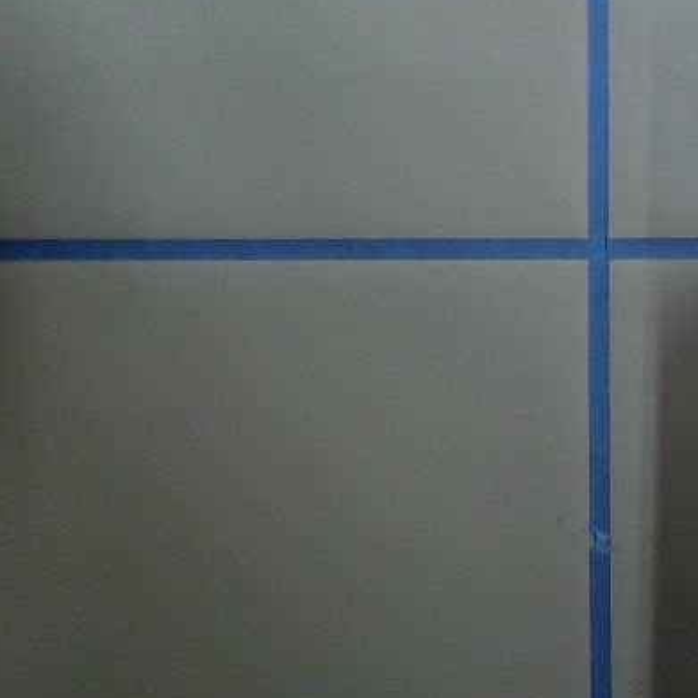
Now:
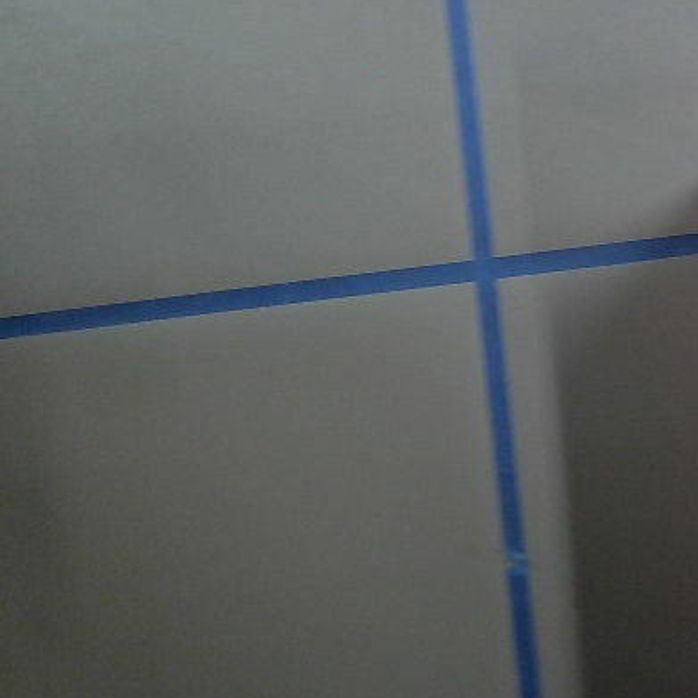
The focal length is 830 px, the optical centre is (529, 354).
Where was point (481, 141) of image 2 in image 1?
[610, 120]
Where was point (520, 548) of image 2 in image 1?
[605, 528]
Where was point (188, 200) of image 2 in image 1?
[309, 144]
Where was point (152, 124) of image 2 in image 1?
[281, 61]
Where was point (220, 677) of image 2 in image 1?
[292, 623]
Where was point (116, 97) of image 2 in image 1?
[247, 29]
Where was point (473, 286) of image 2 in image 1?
[586, 264]
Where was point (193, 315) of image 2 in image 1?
[303, 260]
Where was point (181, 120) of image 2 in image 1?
[310, 61]
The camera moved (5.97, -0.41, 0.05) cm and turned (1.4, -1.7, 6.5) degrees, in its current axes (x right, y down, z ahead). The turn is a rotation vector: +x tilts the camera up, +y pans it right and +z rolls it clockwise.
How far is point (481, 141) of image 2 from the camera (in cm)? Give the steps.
Match in image 1: (610, 120)
Lens distortion: small
Without the rotation = (610, 120) rotated by (-1.4, 1.7, -6.5) degrees = (608, 132)
Disparity in x = 608 − 481 = 127 px
Pixels from centre = 608 − 529 = 79 px
Depth = (focal length × move right − pixels from centre × move ahead) / disparity = (830 × 5.97 − 79 × 0.05) / 127 = (4955.1 − 3.95) / 127 = 4951.15 / 127 = 39.0 cm
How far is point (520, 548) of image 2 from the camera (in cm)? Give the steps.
Match in image 1: (605, 528)
Lens distortion: small
Without the rotation = (605, 528) rotated by (-1.4, 1.7, -6.5) degrees = (651, 539)
Disparity in x = 651 − 520 = 131 px
Pixels from centre = 651 − 529 = 122 px
Depth = (focal length × move right − pixels from centre × move ahead) / disparity = (830 × 5.97 − 122 × 0.05) / 131 = (4955.1 − 6.1) / 131 = 4949 / 131 = 37.8 cm
